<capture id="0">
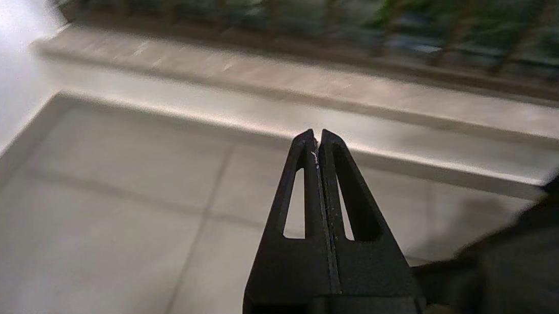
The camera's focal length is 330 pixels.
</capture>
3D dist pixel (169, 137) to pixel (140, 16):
14.1 in.
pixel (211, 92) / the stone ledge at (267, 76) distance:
7.2 in.
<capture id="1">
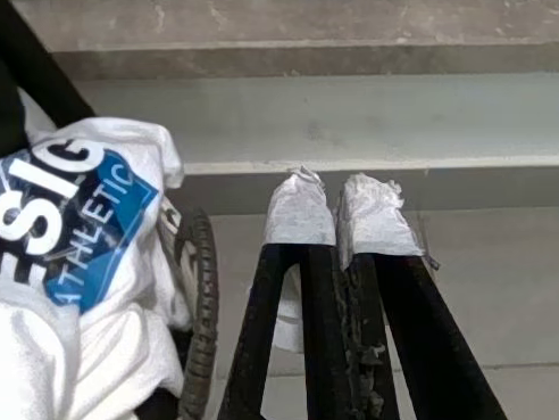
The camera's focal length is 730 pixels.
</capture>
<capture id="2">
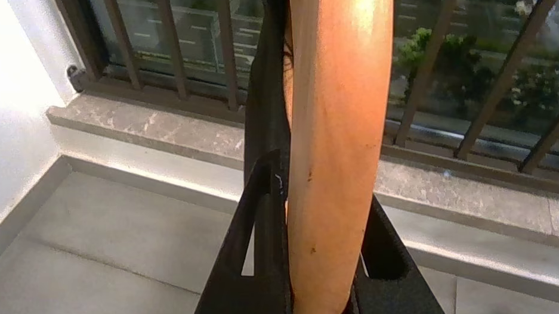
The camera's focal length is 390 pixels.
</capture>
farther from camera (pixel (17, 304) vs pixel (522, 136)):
Pixel (17, 304).
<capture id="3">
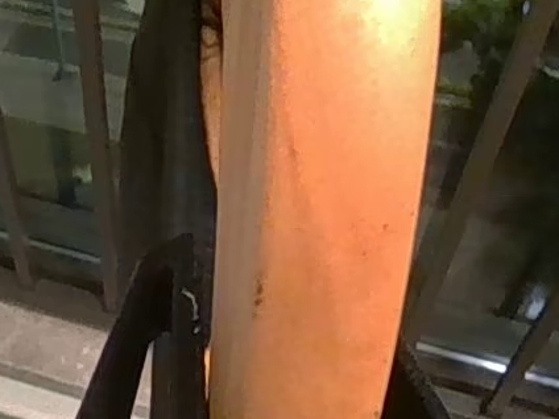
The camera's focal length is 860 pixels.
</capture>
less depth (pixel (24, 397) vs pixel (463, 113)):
Pixel (463, 113).
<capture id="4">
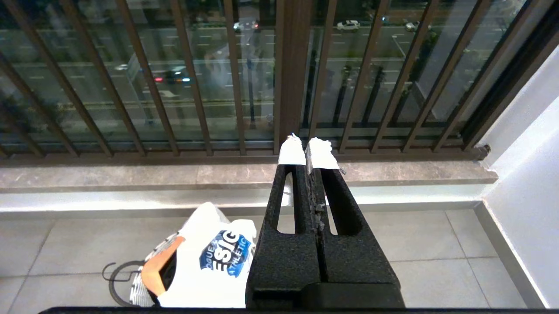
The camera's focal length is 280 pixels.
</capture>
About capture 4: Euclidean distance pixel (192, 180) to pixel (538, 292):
54.6 in.
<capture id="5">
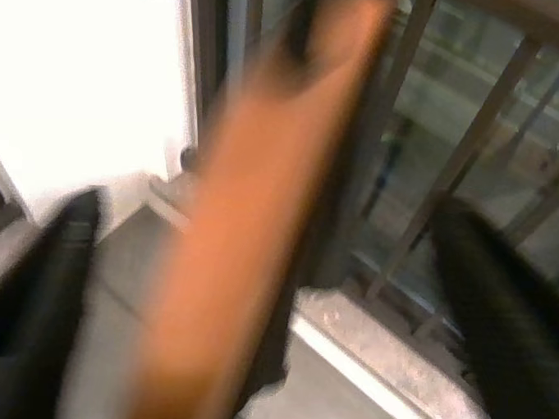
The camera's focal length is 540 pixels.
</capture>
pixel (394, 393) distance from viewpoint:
47.7 in.
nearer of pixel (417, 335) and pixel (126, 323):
Pixel (417, 335).
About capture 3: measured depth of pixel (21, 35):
34.8 in.
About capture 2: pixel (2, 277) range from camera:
39.9 in.
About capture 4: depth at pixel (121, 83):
34.8 in.
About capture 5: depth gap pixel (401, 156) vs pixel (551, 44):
11.7 in.
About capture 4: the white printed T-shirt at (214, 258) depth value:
31.0 in.
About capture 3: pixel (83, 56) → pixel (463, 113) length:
14.5 in.
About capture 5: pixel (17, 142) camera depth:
40.8 in.
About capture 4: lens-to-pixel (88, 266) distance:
45.4 in.
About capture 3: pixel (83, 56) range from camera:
33.9 in.
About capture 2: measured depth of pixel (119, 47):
39.5 in.
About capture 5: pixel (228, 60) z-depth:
43.9 in.
